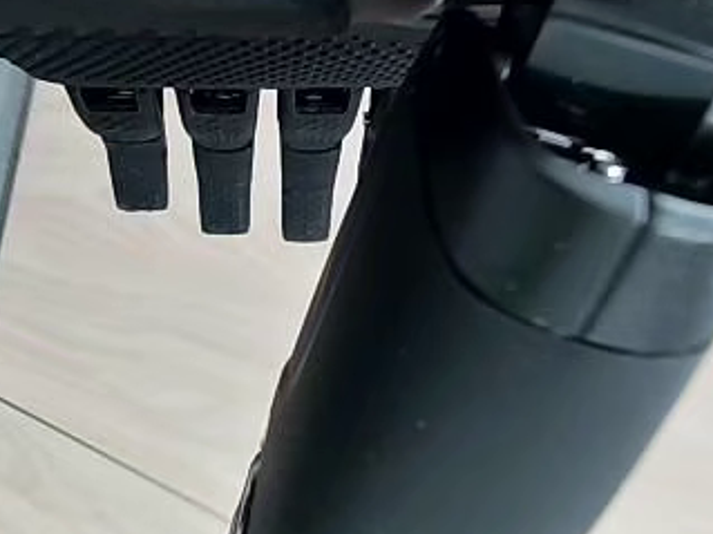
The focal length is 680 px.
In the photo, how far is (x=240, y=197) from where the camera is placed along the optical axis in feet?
0.61

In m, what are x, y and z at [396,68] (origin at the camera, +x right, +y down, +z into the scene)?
(0.005, -0.027, 0.093)

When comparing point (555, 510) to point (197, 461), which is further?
point (197, 461)

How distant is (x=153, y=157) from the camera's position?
0.557ft

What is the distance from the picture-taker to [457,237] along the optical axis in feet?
0.19

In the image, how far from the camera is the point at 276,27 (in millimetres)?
63

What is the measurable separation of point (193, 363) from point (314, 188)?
0.35 metres

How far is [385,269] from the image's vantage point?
0.06m

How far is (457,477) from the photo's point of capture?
0.07 m

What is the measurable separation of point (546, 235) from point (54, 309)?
0.62 meters

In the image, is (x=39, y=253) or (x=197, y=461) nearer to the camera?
(x=197, y=461)

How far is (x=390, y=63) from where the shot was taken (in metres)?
0.09

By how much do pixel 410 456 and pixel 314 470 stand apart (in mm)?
11

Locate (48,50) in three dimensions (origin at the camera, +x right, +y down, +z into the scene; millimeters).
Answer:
(-41, -29, 85)

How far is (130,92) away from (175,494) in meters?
0.41

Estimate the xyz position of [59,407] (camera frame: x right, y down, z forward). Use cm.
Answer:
(-25.9, 12.3, 58.0)

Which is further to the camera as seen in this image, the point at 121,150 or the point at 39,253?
the point at 39,253

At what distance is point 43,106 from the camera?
63.9 cm

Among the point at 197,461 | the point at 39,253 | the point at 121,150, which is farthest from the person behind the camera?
the point at 39,253

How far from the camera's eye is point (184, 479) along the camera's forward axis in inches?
19.06

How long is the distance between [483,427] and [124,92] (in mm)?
112

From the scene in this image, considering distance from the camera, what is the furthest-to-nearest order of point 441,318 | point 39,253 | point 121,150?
point 39,253 > point 121,150 > point 441,318

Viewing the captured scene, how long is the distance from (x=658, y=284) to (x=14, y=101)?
0.76 metres
